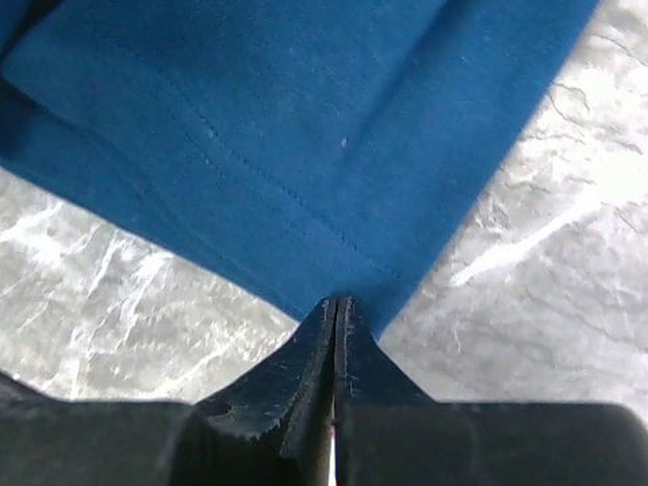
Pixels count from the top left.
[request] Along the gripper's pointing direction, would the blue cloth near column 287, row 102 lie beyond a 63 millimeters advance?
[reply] No.
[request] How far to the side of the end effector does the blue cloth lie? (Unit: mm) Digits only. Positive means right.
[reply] -12
